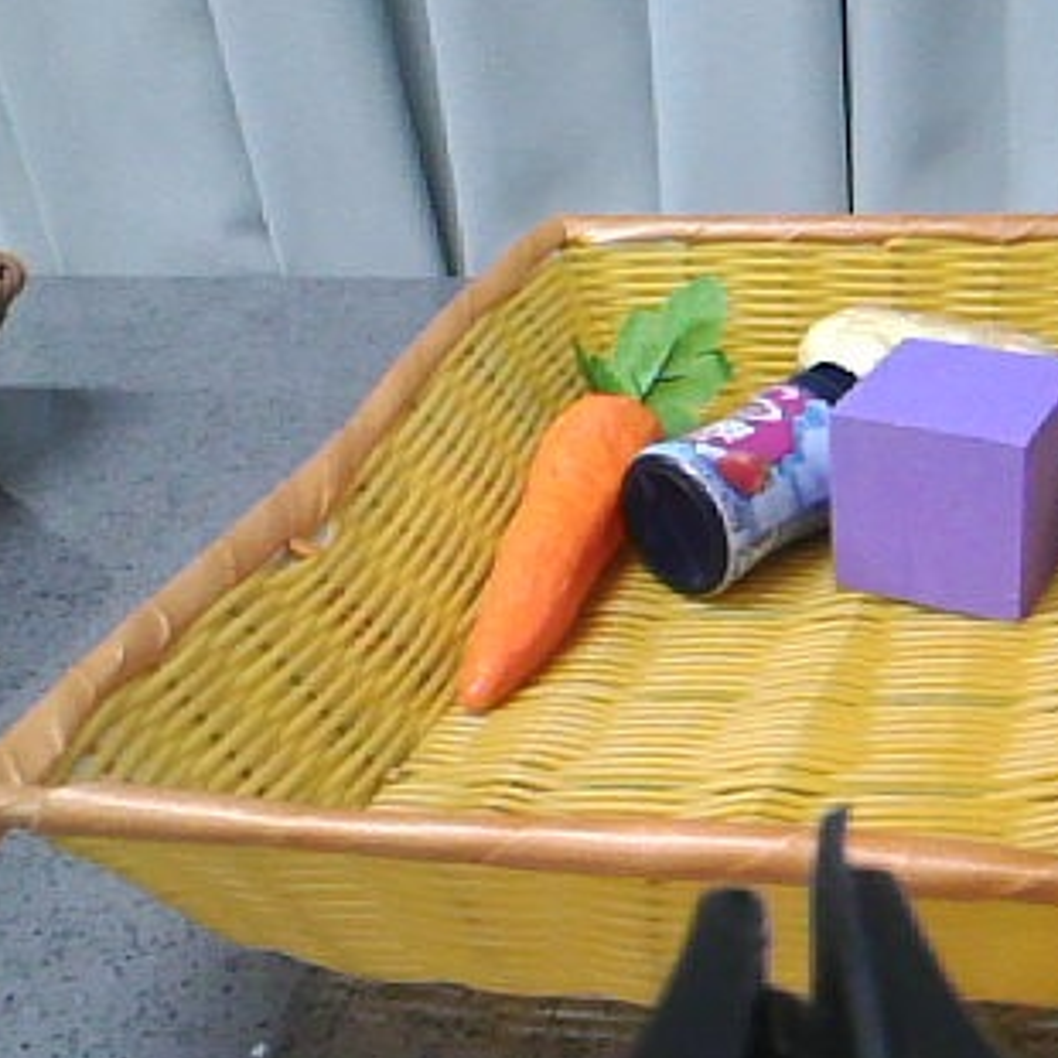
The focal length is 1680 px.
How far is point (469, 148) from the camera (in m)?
0.771
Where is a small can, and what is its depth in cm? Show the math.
Pixel: (718, 496)
Edge pixels: (725, 421), (786, 543)
Size in pixels = sqrt((786 - 725)^2 + (543 - 421)^2) = 136 px
True size: about 4.1 cm
Distance = focal length * true size / size in pixels = 1680 * 4.1 / 136 = 50.6 cm
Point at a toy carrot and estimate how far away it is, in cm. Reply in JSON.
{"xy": [663, 370], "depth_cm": 57.6}
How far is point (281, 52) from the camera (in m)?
0.753
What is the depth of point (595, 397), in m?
0.543
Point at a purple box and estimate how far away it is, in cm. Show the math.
Pixel: (953, 445)
Edge pixels: (937, 606), (972, 345)
Size in pixels = sqrt((972 - 937)^2 + (606 - 345)^2) = 263 px
True size: about 8.0 cm
Distance = focal length * true size / size in pixels = 1680 * 8.0 / 263 = 51.1 cm
